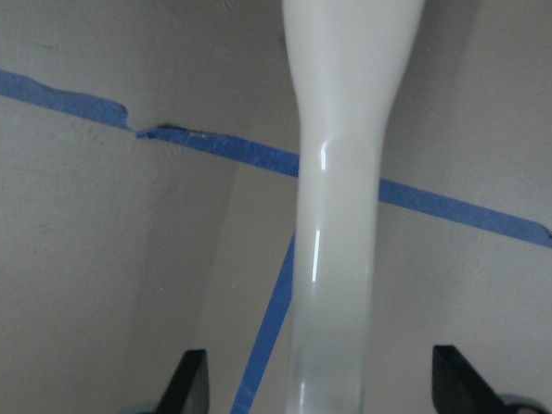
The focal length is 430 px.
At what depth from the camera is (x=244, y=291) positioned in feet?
0.672

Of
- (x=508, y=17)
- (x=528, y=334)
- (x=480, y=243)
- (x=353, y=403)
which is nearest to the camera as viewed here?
(x=353, y=403)

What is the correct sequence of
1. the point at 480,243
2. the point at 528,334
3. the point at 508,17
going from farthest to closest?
the point at 528,334, the point at 480,243, the point at 508,17

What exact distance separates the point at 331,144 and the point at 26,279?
16.6 cm

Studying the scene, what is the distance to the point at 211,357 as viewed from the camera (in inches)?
8.70

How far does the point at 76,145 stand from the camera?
0.582ft

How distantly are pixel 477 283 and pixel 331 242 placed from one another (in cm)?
11.7

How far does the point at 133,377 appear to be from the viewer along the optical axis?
8.92 inches

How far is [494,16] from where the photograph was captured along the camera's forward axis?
156 millimetres

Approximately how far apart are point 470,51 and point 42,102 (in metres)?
0.167

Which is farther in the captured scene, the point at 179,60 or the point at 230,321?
the point at 230,321

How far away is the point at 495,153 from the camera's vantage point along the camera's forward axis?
0.177 meters

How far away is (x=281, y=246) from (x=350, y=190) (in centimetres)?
8.1

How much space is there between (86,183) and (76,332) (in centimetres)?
8.0

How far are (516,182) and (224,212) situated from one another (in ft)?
0.413

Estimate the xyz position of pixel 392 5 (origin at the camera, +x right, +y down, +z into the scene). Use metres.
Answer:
(0.030, -0.052, 0.110)

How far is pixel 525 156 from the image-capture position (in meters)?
0.177

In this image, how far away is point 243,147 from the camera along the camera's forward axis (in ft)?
0.581

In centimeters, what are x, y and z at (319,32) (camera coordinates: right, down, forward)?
(1.1, -4.4, 10.8)

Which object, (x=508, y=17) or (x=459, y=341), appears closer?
(x=508, y=17)

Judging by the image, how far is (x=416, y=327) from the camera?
213mm

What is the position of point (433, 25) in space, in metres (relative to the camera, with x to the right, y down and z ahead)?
(0.058, -0.067, 0.158)

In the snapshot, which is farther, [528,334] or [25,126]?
[528,334]
